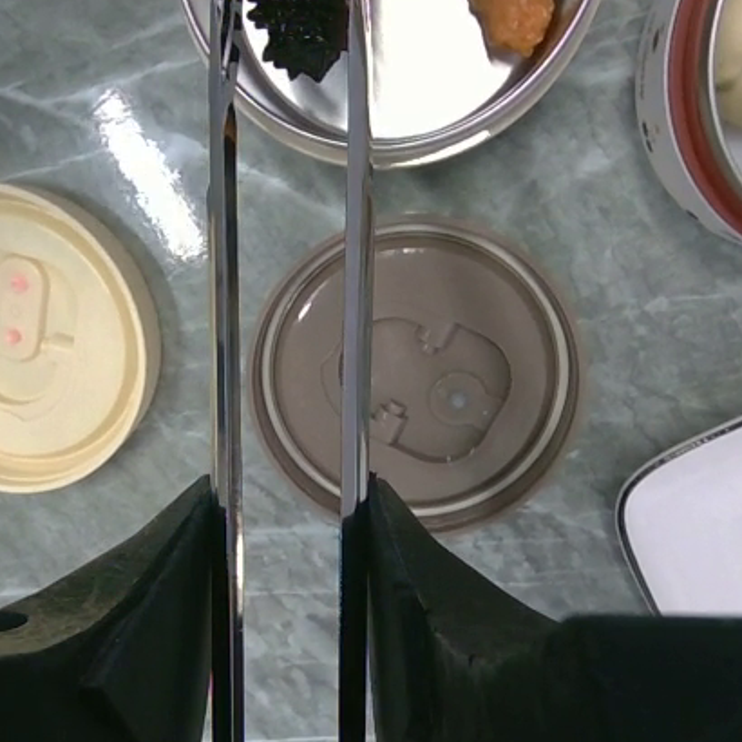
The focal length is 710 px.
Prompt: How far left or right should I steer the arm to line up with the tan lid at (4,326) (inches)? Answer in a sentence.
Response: The left/right displacement of the tan lid at (4,326) relative to the tool tip is 5 inches to the left.

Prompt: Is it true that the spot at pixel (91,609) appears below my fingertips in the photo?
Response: Yes.

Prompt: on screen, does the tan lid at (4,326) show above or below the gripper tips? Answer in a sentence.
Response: The tan lid at (4,326) appears above the gripper tips in the photo.

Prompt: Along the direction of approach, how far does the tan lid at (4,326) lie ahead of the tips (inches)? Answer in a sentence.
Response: In the gripper's forward direction, the gap from the tips to the tan lid at (4,326) measures 5 inches.

